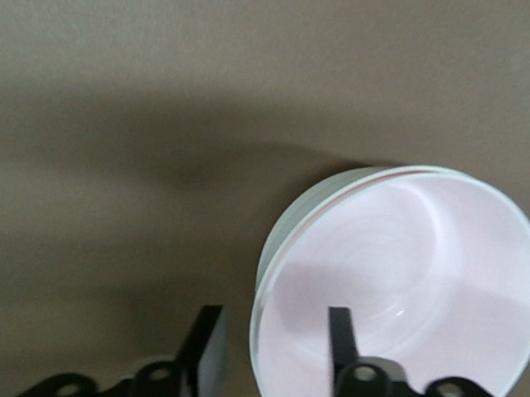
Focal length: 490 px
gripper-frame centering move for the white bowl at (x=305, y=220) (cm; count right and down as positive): 1.0, -3.5
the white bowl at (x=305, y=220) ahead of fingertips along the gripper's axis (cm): 1.8
